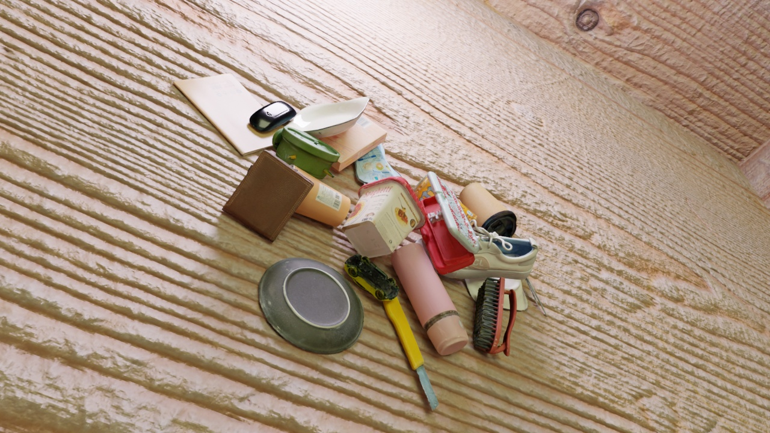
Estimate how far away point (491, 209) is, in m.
1.196
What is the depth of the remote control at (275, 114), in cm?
112.0
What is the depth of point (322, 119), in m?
1.126
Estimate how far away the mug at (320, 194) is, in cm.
98.0
